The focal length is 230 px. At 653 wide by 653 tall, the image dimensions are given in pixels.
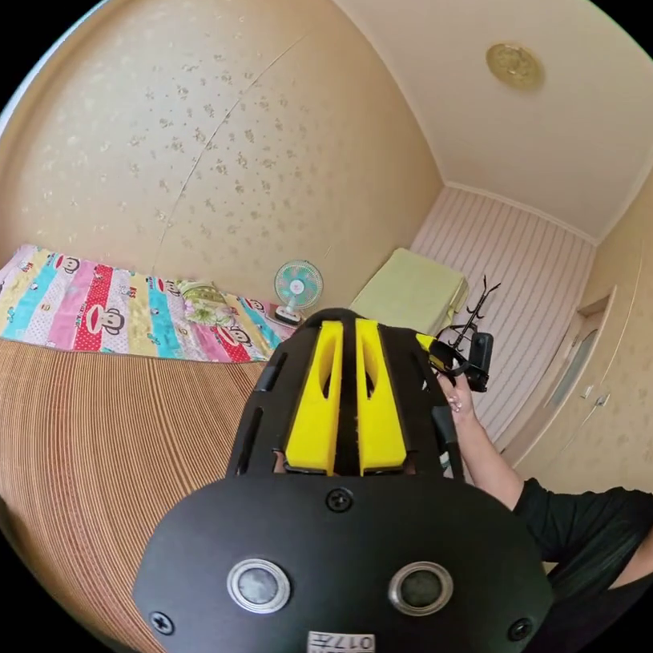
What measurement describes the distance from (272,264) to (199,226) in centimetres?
66.7

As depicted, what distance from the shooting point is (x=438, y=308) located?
2.273 m

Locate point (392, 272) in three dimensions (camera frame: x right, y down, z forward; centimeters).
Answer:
(79.7, -66.8, 265.5)

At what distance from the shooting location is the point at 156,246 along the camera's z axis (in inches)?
45.92

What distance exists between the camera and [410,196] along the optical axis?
241.0cm

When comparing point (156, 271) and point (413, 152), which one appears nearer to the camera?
point (156, 271)

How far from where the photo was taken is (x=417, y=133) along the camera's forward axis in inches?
74.70

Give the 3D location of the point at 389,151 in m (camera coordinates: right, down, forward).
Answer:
(0.597, -1.776, 1.841)

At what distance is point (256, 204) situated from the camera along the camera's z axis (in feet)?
4.766

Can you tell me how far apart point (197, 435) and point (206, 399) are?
170 millimetres

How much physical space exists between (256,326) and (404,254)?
204.6 centimetres

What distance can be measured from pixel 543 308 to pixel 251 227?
3245 mm

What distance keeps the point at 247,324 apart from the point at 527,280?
10.255ft

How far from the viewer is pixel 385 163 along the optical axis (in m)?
1.901

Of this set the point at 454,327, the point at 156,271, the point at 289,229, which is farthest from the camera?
the point at 454,327

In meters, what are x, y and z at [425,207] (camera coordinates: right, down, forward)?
(1.360, -1.682, 2.727)

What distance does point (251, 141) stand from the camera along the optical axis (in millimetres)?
1158

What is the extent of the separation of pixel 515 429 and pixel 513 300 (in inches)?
60.36

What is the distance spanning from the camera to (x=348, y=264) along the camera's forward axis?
2379 millimetres

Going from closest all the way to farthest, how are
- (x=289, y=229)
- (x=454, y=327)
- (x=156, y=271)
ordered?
(x=156, y=271), (x=289, y=229), (x=454, y=327)

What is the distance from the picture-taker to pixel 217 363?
0.955 metres

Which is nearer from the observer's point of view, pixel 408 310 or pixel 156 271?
pixel 156 271

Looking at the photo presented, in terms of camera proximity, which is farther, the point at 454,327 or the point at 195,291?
the point at 454,327
